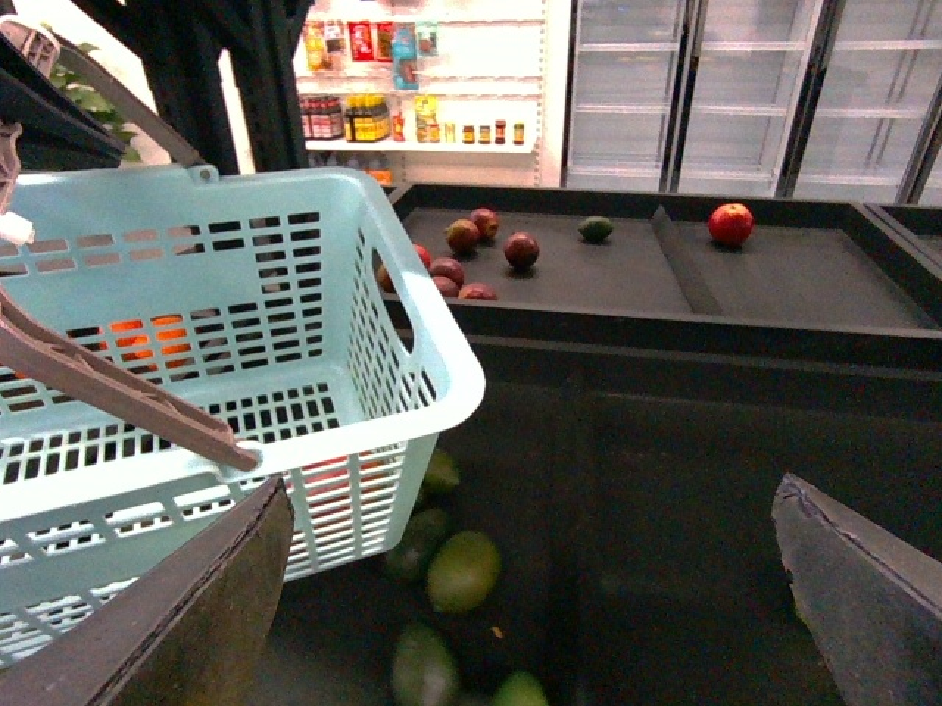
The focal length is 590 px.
how far up or down should you move the gripper, in its own frame, to line up on the dull green avocado at (427, 680)? In cm, please. Reply in plain English.
=> Target offset 33.4 cm down.
How far is it from the fingertips to the basket handle? In cm, please. Reply in plain English.
=> About 18.2 cm.
Looking at the image, how far left or right of the fingertips is the dull green avocado at (427, 680)? In cm, please. Reply in plain English.
=> For the dull green avocado at (427, 680): 4.0 cm left.
